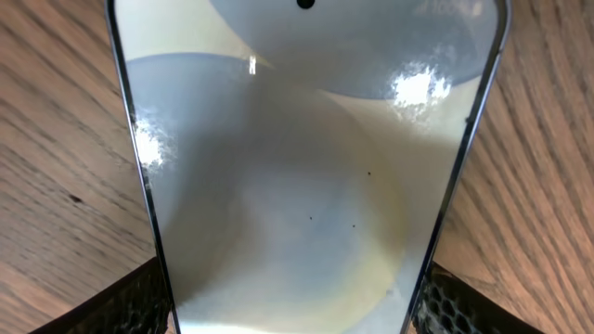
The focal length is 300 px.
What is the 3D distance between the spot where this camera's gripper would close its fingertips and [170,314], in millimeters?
43

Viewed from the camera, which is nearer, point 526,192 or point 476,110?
point 476,110

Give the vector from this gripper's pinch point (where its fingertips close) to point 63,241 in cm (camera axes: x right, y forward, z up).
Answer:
(-7.7, 0.3, 0.9)

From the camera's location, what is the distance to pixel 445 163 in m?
0.069

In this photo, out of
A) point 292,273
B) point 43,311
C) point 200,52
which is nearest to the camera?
point 200,52

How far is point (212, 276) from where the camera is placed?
85 millimetres

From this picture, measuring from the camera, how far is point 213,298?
0.291ft

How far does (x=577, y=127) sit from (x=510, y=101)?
0.020 m

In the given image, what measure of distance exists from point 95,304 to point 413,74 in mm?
82

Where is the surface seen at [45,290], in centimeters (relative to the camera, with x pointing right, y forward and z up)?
(-9.3, 11.0, -4.5)

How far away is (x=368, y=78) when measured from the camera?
62mm

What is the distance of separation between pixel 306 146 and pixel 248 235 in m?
0.029

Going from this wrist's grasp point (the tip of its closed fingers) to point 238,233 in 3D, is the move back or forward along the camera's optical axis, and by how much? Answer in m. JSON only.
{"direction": "back", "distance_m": 0.017}

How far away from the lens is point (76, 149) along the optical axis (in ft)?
0.274

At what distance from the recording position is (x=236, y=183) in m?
0.072

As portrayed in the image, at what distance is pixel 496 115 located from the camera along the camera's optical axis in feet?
0.251

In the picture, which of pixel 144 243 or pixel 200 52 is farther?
pixel 144 243

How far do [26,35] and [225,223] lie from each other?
0.064 meters

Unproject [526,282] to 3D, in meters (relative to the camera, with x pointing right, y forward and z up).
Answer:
(0.078, 0.102, -0.040)

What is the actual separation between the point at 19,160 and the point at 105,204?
2.6cm

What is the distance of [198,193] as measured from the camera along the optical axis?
7.3 centimetres

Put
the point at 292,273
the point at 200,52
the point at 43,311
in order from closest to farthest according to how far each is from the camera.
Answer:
the point at 200,52 < the point at 292,273 < the point at 43,311

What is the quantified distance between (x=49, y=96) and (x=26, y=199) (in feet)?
0.122

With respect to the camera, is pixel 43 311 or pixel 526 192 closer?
pixel 526 192

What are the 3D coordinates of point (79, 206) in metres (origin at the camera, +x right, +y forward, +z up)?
(-0.068, 0.092, -0.012)

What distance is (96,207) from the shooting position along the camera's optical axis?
0.302 feet

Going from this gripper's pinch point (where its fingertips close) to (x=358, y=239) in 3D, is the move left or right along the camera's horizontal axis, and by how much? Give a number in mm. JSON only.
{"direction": "right", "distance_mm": 17}
